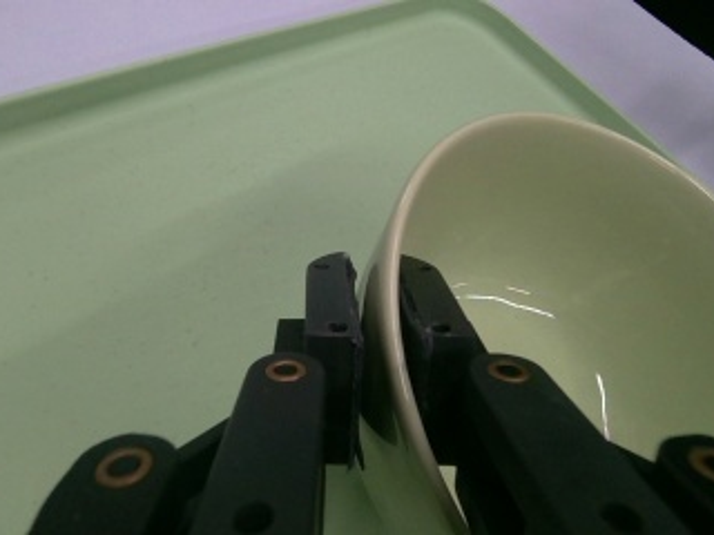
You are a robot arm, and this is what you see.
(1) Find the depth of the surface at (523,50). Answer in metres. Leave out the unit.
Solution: 0.29
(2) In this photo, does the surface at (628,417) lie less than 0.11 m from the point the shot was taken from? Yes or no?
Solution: No
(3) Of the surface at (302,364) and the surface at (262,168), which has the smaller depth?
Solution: surface at (302,364)
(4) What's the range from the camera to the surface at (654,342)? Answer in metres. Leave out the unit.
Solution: 0.14
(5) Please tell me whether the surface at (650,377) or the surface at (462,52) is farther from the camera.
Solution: surface at (462,52)
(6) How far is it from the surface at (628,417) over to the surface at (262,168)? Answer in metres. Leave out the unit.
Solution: 0.14
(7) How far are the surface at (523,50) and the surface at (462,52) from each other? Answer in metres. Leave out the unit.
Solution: 0.04
